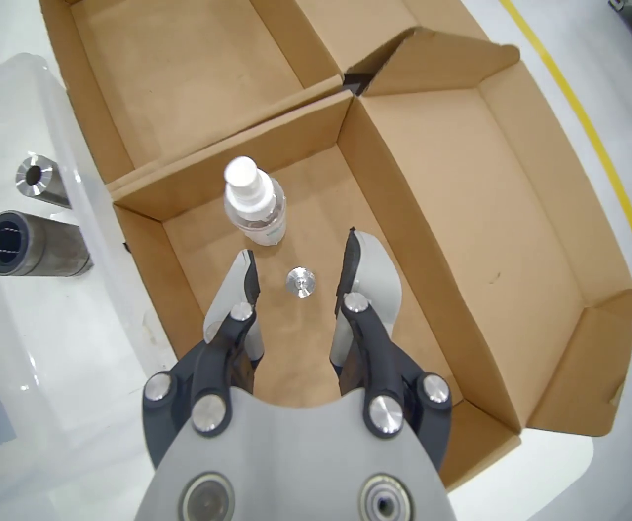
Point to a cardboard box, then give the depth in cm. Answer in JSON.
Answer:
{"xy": [494, 196], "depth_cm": 22.6}

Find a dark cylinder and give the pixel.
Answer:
(40, 248)

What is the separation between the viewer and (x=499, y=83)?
25.6 centimetres

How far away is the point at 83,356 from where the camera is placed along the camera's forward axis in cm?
22.2

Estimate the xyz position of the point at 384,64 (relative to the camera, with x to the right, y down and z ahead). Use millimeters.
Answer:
(58, -142, 170)

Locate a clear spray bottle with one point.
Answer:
(254, 202)

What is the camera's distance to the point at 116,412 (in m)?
0.218

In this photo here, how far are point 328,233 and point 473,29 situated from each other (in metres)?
0.319

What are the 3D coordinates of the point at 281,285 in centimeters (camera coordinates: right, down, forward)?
(-2.7, 3.4, 23.6)

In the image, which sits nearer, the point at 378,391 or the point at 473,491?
the point at 378,391

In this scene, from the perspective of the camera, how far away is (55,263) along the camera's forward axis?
186 mm

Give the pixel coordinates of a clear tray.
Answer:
[51,321]

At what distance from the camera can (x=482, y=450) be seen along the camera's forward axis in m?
0.180

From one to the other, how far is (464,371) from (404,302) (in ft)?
0.277

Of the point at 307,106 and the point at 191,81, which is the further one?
the point at 191,81

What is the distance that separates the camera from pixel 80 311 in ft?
0.739

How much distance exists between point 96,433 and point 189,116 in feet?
1.104

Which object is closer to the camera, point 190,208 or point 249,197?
point 249,197

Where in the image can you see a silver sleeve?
(37, 178)

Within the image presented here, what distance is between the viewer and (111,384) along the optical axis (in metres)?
0.221

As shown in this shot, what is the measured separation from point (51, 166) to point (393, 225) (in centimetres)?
30.9

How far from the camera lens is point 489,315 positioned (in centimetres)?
18.6
